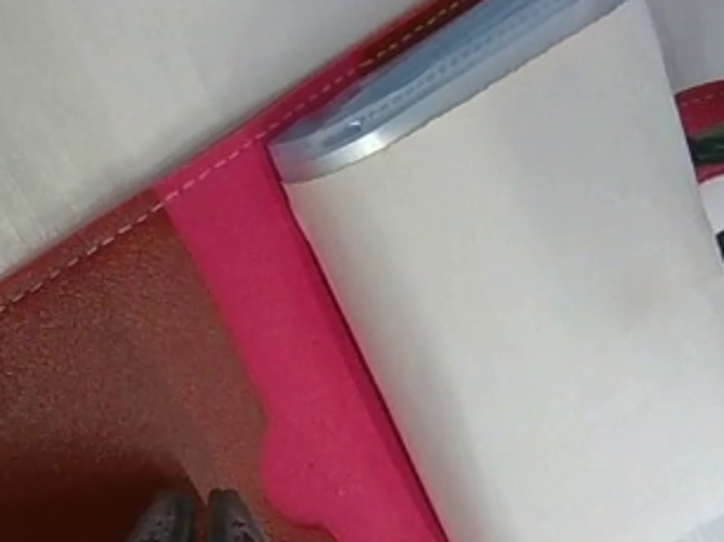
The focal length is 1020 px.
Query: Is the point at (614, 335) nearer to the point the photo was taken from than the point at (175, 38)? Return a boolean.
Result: False
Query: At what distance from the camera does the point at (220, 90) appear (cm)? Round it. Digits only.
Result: 15
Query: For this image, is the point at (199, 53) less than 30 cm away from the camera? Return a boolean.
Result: True
